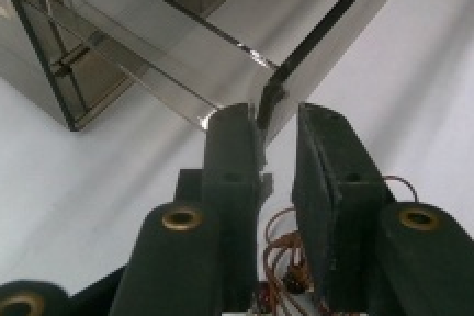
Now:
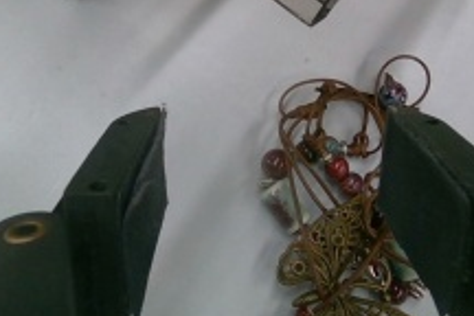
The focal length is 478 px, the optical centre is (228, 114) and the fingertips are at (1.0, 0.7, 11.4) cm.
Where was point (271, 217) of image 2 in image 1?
out of view
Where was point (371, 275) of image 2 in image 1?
out of view
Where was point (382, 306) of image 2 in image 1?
out of view
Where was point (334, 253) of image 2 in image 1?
out of view
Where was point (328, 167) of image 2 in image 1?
[314, 301]
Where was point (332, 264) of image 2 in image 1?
out of view
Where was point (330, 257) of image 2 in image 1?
out of view
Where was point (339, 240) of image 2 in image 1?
out of view
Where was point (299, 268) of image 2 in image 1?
out of view
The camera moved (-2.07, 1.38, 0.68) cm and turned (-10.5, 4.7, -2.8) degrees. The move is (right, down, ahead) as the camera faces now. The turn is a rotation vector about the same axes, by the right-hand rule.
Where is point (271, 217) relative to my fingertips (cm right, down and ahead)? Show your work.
Same point in image 1: out of view, so can't triangulate
Depth ≈ 15.8 cm
Right of the camera = (x − centre x) × depth / focal length = (271 − 228) × 15.8 / 478 = 1.4 cm
Down from the camera = (y − centre y) × depth / focal length = (217 − 114) × 15.8 / 478 = 3.4 cm
From the fingertips = (right, down, depth) − fingertips = (1.4, 3.4, 15.8) − (1.0, 0.7, 11.4) = (0.4, 2.7, 4.4) cm
Would closing now pinch that exact spot? no
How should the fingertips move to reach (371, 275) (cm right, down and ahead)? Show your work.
Same point in image 1: out of view, so can't triangulate
Depth ≈ 14.5 cm
Right of the camera = (x − centre x) × depth / focal length = (371 − 228) × 14.5 / 478 = 4.3 cm
Down from the camera = (y − centre y) × depth / focal length = (275 − 114) × 14.5 / 478 = 4.9 cm
From the fingertips = (right, down, depth) − fingertips = (4.3, 4.9, 14.5) − (1.0, 0.7, 11.4) = (3.3, 4.2, 3.1) cm
Would closing now pinch that exact spot? no
